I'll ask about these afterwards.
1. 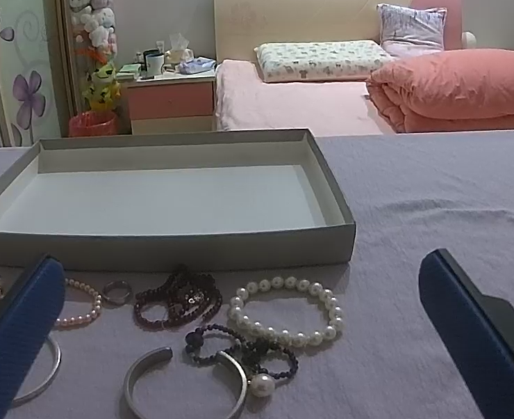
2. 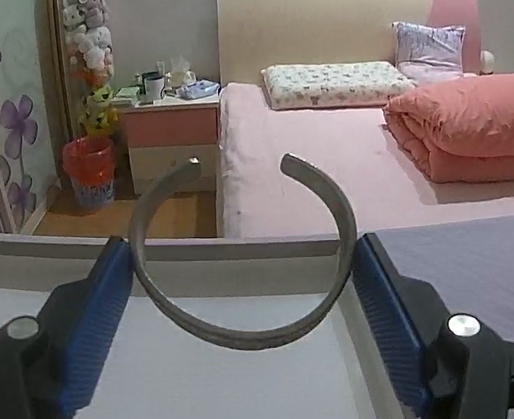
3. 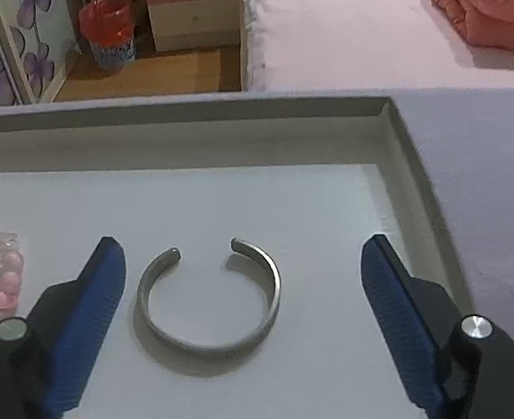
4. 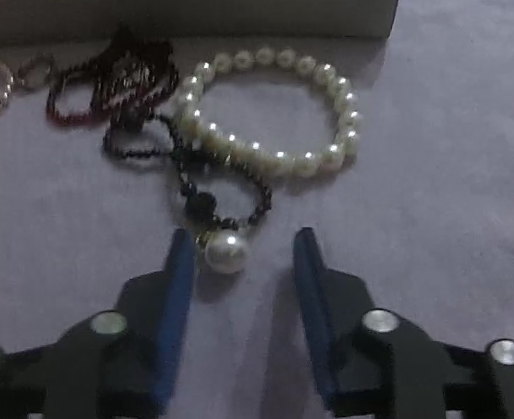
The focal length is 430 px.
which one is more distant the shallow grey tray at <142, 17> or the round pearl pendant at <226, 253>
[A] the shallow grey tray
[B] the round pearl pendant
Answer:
A
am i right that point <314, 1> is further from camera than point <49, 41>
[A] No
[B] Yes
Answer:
A
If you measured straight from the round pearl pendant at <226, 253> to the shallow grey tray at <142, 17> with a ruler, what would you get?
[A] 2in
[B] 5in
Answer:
B
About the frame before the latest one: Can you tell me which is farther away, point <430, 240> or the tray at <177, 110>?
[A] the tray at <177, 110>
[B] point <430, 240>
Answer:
A
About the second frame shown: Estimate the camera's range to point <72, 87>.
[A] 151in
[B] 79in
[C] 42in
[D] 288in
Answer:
B
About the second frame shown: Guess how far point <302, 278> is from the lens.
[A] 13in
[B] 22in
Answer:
A
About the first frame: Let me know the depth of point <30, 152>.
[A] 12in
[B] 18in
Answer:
B
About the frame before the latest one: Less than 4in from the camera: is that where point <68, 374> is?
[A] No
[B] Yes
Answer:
B
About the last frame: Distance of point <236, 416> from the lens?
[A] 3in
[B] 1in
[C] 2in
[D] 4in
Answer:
D
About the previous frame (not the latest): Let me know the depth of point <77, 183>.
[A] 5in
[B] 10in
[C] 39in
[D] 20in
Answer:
B
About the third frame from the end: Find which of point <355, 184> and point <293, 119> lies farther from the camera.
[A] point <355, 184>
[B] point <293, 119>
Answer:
B
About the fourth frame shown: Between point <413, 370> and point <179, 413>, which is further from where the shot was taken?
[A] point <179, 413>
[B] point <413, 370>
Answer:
A
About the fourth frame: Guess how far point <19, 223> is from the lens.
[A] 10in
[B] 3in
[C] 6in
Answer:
C
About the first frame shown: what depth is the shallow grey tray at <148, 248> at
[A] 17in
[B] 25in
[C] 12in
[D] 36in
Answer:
C
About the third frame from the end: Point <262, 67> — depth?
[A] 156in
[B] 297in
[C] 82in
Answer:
C
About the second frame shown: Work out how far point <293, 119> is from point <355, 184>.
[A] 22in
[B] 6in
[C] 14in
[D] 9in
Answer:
A
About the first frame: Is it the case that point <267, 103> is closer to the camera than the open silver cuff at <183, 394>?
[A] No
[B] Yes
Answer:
A
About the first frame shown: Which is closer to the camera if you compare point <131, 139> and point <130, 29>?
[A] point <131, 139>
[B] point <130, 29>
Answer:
A
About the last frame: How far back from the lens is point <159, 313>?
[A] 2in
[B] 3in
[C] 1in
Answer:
B
